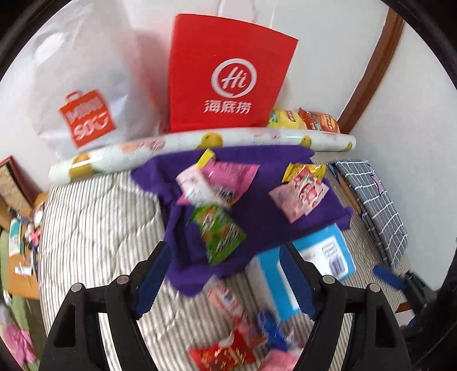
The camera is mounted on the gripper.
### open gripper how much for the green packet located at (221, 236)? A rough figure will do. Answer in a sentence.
The real-world width of the green packet located at (221, 236) is close to 5cm.

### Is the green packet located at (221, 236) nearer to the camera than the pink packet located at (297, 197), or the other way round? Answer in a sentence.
Weighing the pink packet located at (297, 197) against the green packet located at (221, 236) for camera distance, the nearer is the green packet.

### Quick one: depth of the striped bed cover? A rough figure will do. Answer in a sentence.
Along the camera's viewing axis, the striped bed cover is 23cm out.

